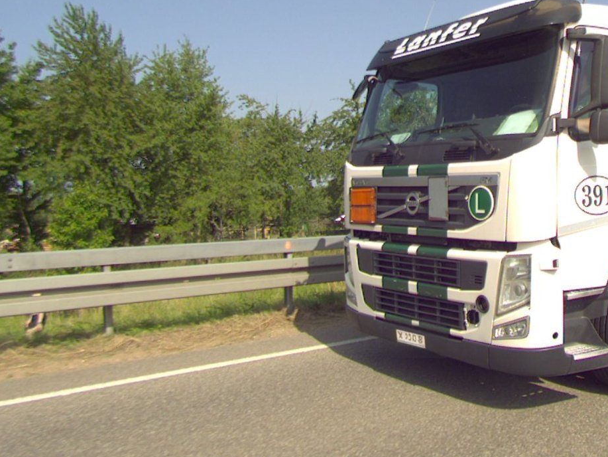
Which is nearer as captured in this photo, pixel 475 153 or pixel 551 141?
pixel 551 141

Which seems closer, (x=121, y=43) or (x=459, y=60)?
(x=459, y=60)

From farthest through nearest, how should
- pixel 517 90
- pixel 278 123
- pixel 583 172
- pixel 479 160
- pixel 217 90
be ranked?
pixel 278 123 → pixel 217 90 → pixel 517 90 → pixel 479 160 → pixel 583 172

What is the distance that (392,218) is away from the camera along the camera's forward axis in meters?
5.83

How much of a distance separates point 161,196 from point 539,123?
32.8 m

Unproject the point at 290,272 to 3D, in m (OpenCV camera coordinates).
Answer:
(-0.13, 0.47, 7.58)

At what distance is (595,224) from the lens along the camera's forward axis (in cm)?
415

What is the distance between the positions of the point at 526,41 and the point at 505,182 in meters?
1.09

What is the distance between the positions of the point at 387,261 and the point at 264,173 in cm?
2754

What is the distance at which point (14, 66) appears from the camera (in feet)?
118

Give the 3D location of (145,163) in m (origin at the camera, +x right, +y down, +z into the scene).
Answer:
(-8.64, -3.55, 38.92)

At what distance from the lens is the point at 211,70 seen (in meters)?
37.9

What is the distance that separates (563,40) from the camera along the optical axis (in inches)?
171

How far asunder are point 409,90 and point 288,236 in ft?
8.33

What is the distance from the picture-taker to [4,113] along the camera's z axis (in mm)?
34727

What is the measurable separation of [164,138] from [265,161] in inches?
248

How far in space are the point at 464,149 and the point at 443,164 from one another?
0.25 meters

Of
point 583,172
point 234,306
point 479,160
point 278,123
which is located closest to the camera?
point 583,172

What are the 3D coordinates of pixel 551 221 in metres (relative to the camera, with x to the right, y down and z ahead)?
(1.65, -0.04, 4.23)

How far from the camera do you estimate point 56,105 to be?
3358 cm

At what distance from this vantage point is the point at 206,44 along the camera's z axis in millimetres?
37766

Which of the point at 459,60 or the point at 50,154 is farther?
the point at 50,154

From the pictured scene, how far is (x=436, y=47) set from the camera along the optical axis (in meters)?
5.61
